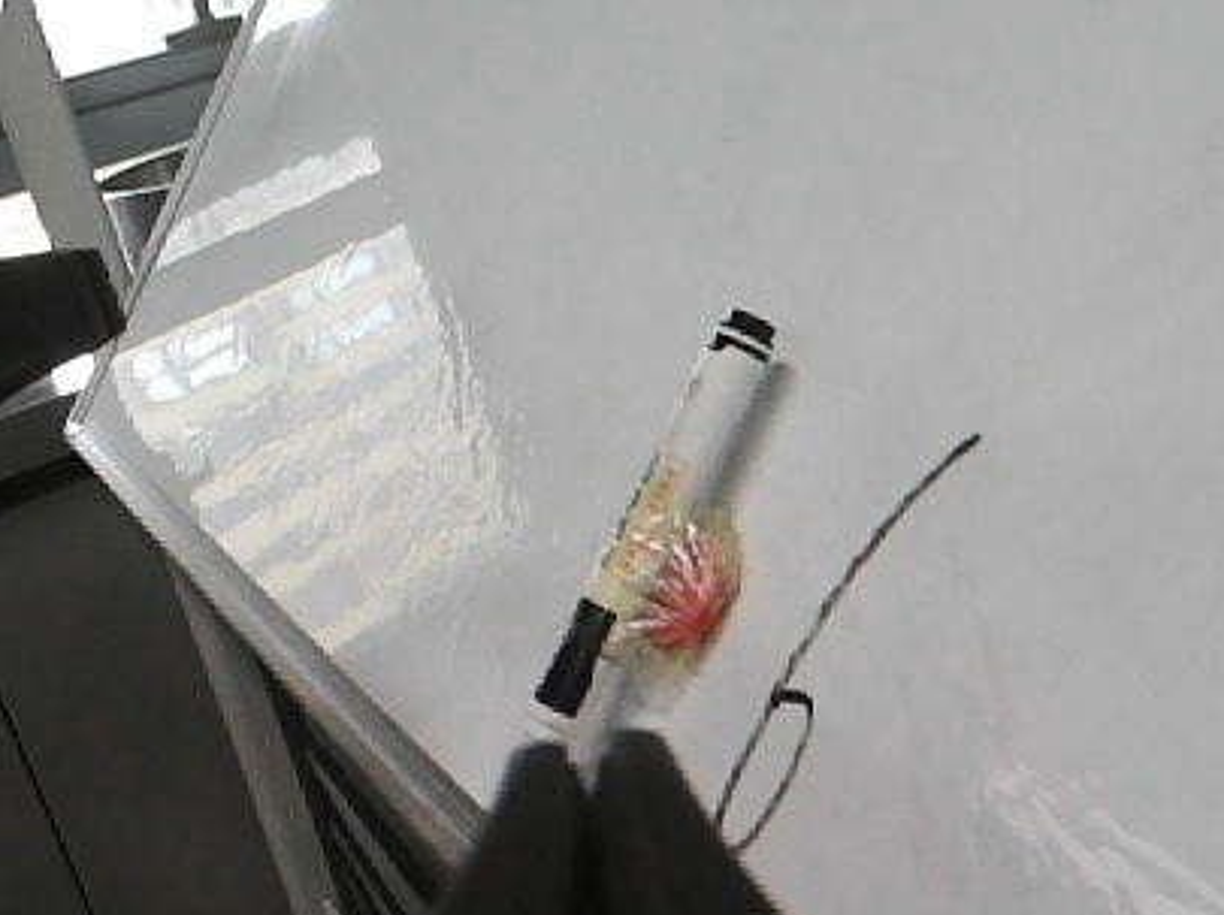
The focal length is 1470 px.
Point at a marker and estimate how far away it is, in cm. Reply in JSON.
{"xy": [708, 421], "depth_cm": 36.4}
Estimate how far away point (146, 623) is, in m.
1.108
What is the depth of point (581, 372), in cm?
45.4
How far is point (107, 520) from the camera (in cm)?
107.5
